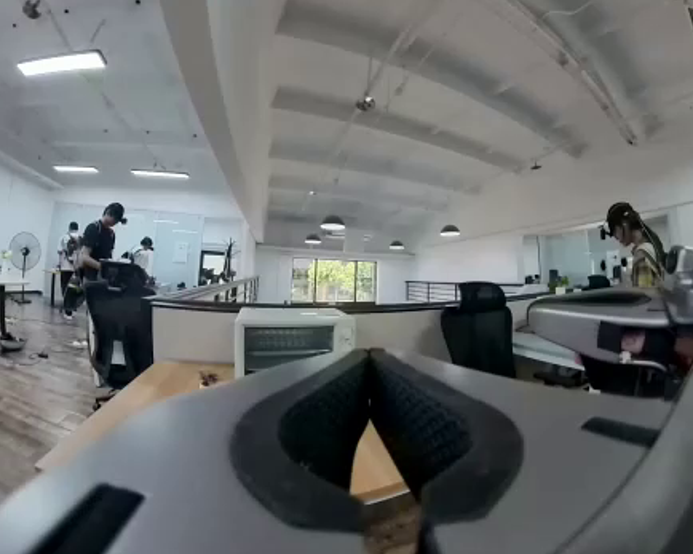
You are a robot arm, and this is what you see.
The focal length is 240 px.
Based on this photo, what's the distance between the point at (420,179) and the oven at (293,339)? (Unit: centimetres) 485
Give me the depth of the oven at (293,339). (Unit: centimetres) 108
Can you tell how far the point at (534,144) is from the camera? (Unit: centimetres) 340
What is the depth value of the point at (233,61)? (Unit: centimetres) 104
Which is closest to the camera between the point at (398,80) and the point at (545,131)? point at (398,80)
